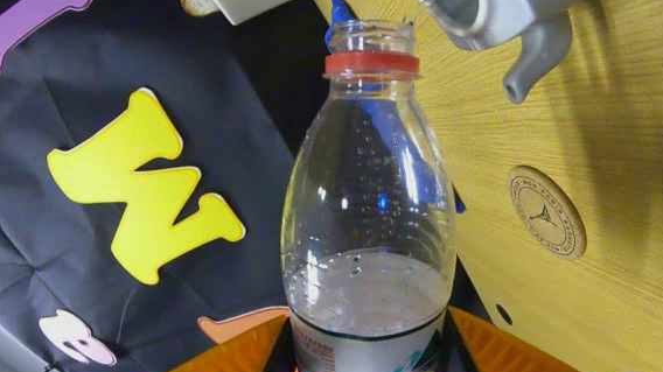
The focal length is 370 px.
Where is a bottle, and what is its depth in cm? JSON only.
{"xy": [369, 201], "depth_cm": 9.9}
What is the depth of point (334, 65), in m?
0.11
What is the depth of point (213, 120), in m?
0.59
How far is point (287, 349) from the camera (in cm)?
11.7
